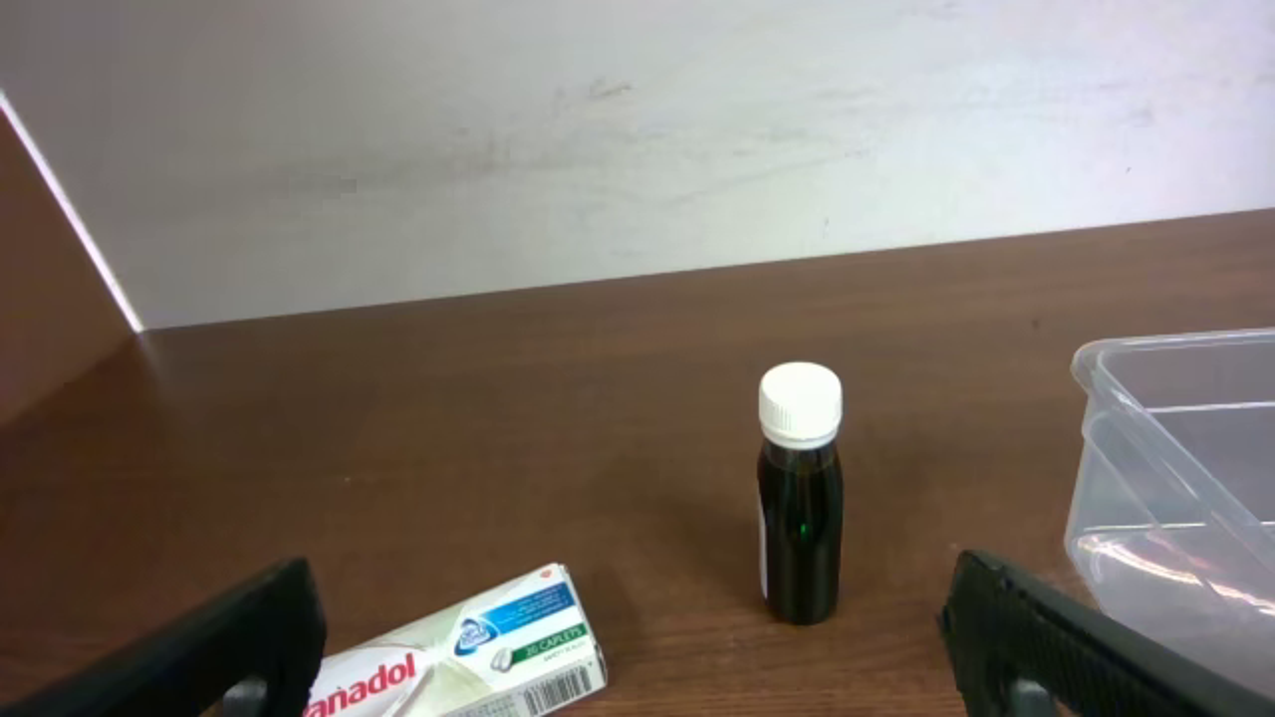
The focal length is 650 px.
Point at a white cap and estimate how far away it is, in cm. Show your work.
Location: (799, 401)
Edge pixels: (800, 363), (800, 449)
Span in pixels = 449 − 363 = 86 px
True span ≈ 3.3 cm
Distance from the camera = focal length × true span / span in pixels = 650 × 3.3 / 86 = 24.9 cm
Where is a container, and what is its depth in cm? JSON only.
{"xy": [1162, 594], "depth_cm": 26.4}
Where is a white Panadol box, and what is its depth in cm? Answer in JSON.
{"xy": [499, 658], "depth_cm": 25.0}
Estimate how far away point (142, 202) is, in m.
0.603
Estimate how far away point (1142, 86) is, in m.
0.536
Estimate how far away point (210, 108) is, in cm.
55.9
